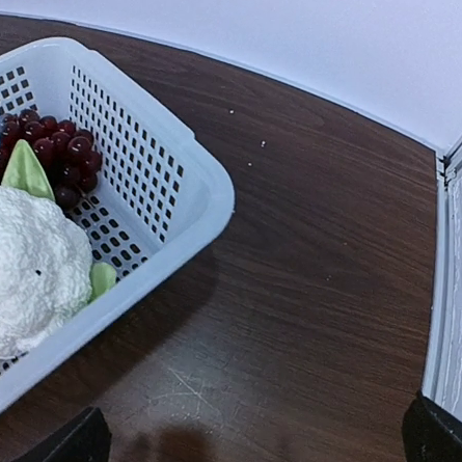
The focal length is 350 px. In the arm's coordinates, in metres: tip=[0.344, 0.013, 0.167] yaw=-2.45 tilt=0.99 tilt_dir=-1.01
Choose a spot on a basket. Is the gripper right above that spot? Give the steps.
Basket: at (161, 202)
Going straight down, the gripper lands at: (213, 431)
Gap right in the picture ≈ -0.047 m
Gap up in the picture ≈ 0.147 m
Picture right, in the arm's axes = (cos(yaw), sin(yaw)) = (cos(-2.45), sin(-2.45)) = (-0.770, -0.638)
Picture up, in the arm's axes = (-sin(yaw), cos(yaw)) = (0.638, -0.770)
Move = gap right × picture right + gap up × picture up = -0.047 × (-0.770, -0.638) + 0.147 × (0.638, -0.770) = (0.130, -0.083) m
Goal = tip + move = (0.344, 0.013) + (0.130, -0.083) = (0.474, -0.070) m
Distance to move = √(0.130² + (-0.083)²) = 0.154 m
Lined up (within 0.02 m)? 0.154 ≥ 0.02, so no
